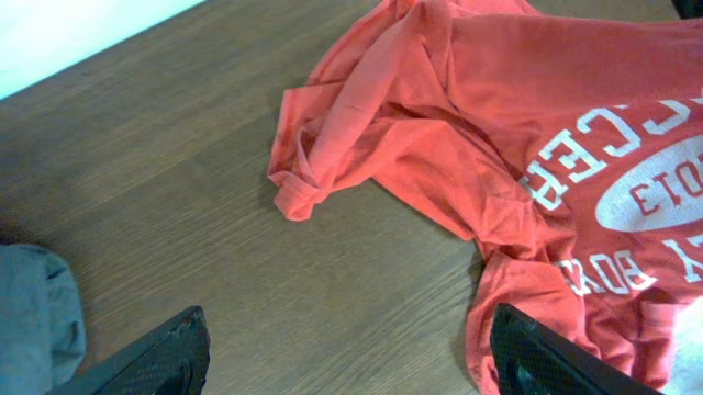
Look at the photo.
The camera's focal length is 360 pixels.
If I want the jaws centered on the fabric at pixel column 42, row 329 vertically in the wrist view, how far up or down do I go?
Down 14.6cm
Do we move right or left to line up with the fabric at pixel column 42, row 329?
Left
Robot self-check: advance 15cm in gripper direction; still short of the T-shirt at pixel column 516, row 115? (Y/N)
Y
hmm, the T-shirt... left of my hand or right?
Right
